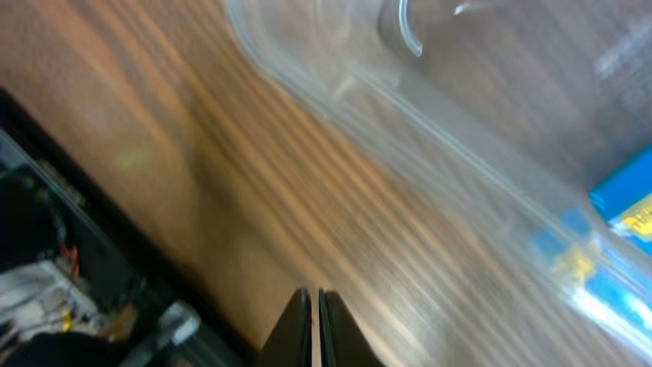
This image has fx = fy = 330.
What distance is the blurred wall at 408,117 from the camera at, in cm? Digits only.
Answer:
16.2
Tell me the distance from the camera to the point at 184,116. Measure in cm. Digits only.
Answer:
20.6
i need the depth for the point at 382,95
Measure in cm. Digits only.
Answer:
16.2
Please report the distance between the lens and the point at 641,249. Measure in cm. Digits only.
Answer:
14.9
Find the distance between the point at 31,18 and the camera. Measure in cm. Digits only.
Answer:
21.7
